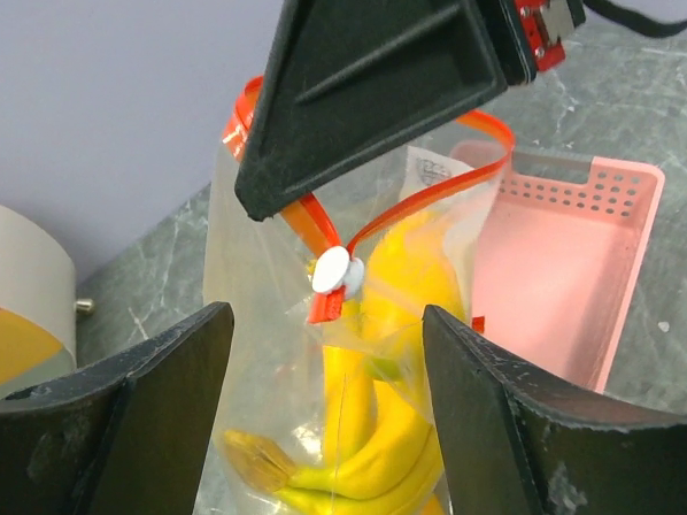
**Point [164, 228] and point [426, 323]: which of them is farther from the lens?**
Point [164, 228]

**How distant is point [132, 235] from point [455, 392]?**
72.5 centimeters

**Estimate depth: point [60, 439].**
6.1 centimeters

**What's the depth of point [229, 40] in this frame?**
65.9 centimeters

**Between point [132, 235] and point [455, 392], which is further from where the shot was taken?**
Point [132, 235]

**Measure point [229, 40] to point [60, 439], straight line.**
70.2 centimeters

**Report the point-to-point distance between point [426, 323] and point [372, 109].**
6.6 centimeters

